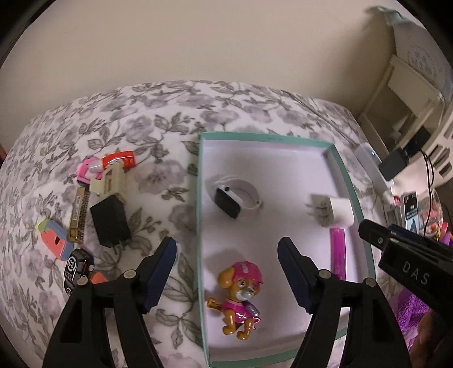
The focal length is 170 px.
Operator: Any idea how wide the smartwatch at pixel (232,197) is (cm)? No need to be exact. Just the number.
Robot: 6
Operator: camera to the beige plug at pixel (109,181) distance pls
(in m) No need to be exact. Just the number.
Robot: 0.20
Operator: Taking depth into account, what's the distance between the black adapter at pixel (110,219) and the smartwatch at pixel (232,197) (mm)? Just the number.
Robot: 146
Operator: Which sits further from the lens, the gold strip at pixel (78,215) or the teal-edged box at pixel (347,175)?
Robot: teal-edged box
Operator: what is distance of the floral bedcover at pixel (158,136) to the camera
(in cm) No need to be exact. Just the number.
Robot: 27
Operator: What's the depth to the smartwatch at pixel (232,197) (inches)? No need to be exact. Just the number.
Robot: 7
